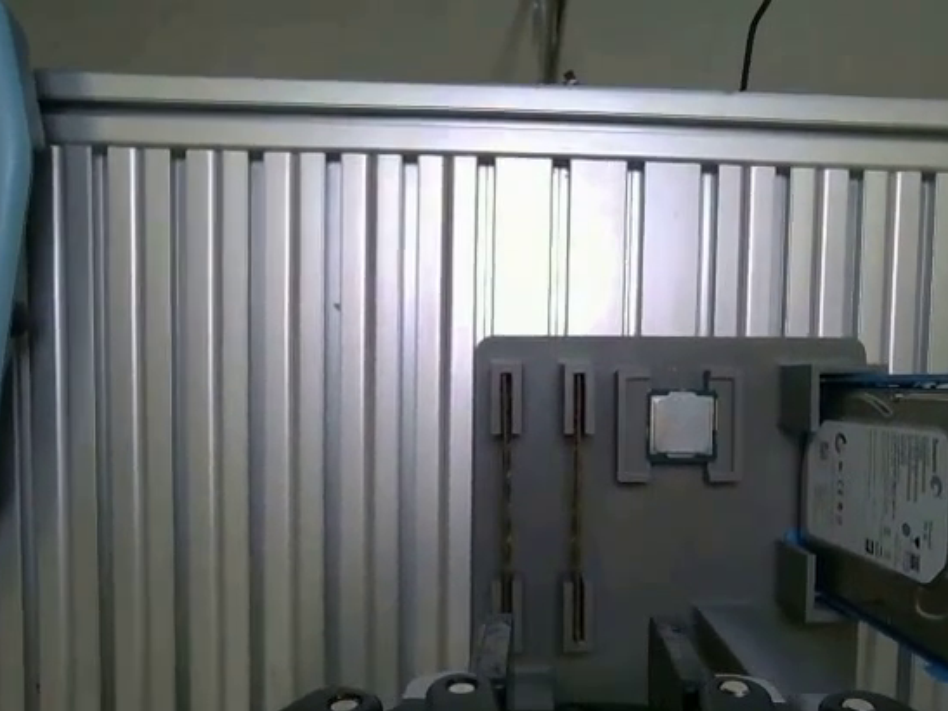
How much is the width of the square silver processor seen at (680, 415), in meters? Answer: 0.035 m
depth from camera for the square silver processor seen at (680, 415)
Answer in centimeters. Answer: 34.7 cm
